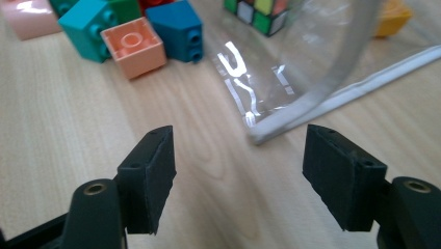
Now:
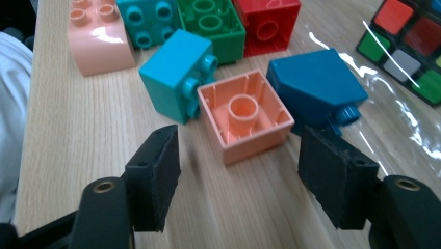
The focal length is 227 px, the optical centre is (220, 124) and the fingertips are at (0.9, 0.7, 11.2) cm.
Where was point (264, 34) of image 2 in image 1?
[154, 1]
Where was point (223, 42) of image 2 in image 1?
[121, 5]
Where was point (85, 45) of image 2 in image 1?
[19, 15]
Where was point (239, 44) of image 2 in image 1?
[134, 6]
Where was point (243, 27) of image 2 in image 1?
out of view
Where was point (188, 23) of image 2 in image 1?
out of view
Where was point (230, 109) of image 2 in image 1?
[124, 41]
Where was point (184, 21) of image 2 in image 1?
out of view
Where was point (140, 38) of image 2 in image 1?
[63, 9]
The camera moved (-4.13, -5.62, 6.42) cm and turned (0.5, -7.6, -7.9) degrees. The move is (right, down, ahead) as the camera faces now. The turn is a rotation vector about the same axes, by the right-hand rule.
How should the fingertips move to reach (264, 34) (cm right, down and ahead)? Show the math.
In image 1: (154, 1)
Lens distortion: small
Without the rotation = (154, 1) rotated by (-0.5, 7.6, 7.9) degrees = (202, 1)
Shift in x = 202 − 264 = -62 px
Pixels from centre = 202 − 220 = -18 px
Depth = (focal length × move right − pixels from centre × move ahead) / shift = (227 × (-4.13) − (-18) × 6.42) / (-62) = (-937.51 − (-115.56)) / (-62) = -821.95 / (-62) = 13.3 cm
Right of the camera = (x − centre x) × depth / focal length = (264 − 220) × 13.3 / 227 = 2.6 cm
Down from the camera = (y − centre y) × depth / focal length = (34 − 124) × 13.3 / 227 = -5.3 cm
From the fingertips = (right, down, depth) − fingertips = (2.6, -5.3, 13.3) − (0.9, 0.7, 11.2) = (1.7, -6.0, 2.1) cm
Would the fingertips close on that exact spot? no
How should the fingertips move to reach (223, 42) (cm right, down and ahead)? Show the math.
In image 1: (121, 5)
Lens distortion: small
Without the rotation = (121, 5) rotated by (-0.5, 7.6, 7.9) degrees = (171, 3)
Shift in x = 171 − 223 = -52 px
Pixels from centre = 171 − 220 = -49 px
Depth = (focal length × move right − pixels from centre × move ahead) / shift = (227 × (-4.13) − (-49) × 6.42) / (-52) = (-937.51 − (-314.58)) / (-52) = -622.93 / (-52) = 12.0 cm
Right of the camera = (x − centre x) × depth / focal length = (223 − 220) × 12.0 / 227 = 0.2 cm
Down from the camera = (y − centre y) × depth / focal length = (42 − 124) × 12.0 / 227 = -4.3 cm
From the fingertips = (right, down, depth) − fingertips = (0.2, -4.3, 12.0) − (0.9, 0.7, 11.2) = (-0.7, -5.0, 0.8) cm
Would the fingertips close on that exact spot? no
